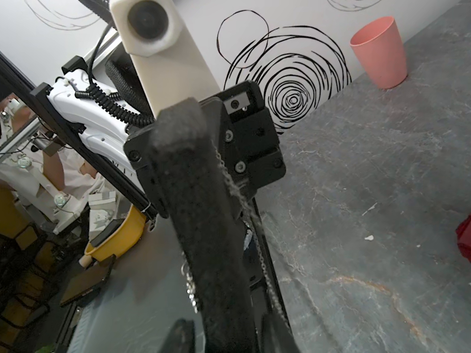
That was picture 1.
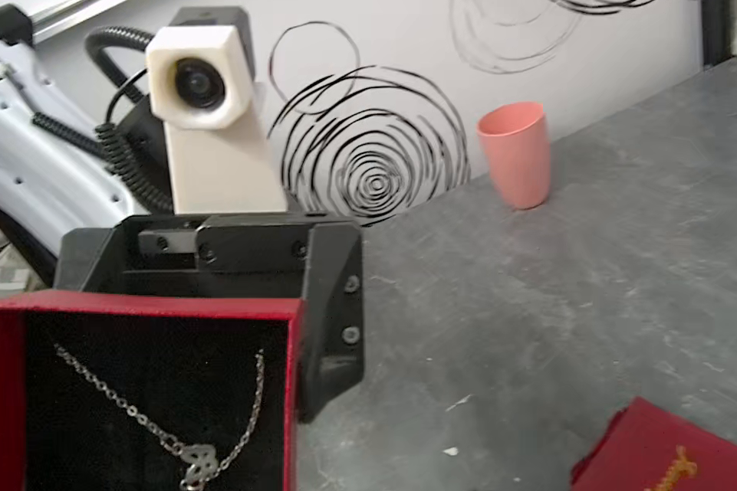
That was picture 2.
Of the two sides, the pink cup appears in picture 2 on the right.
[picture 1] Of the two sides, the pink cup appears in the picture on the right.
